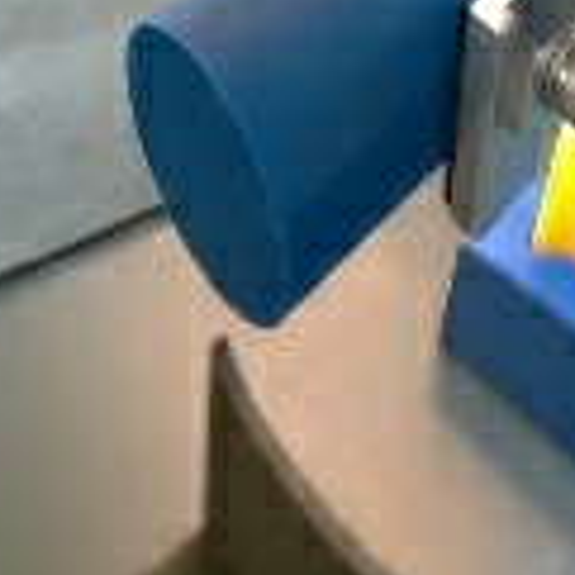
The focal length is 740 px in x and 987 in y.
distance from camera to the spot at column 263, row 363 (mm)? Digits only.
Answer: 359
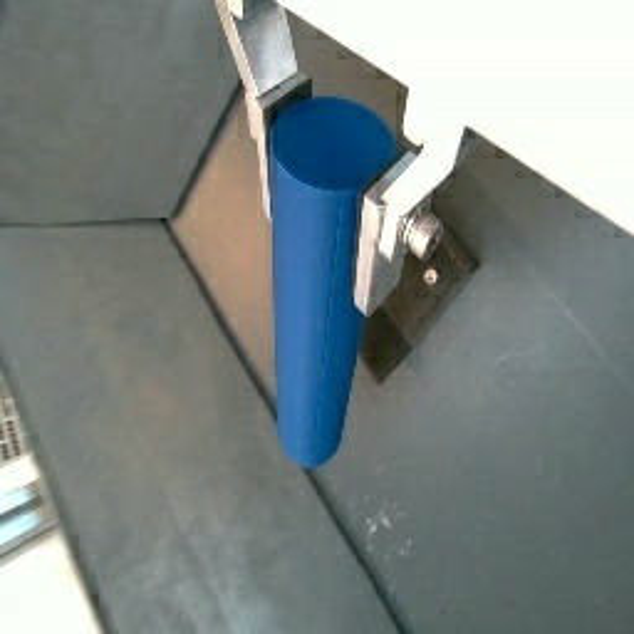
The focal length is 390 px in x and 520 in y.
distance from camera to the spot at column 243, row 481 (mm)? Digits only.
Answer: 386
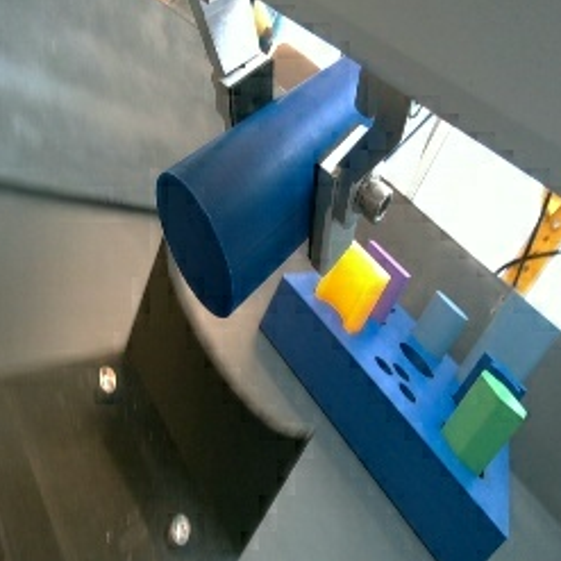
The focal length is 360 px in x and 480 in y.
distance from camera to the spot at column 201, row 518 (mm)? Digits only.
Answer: 180
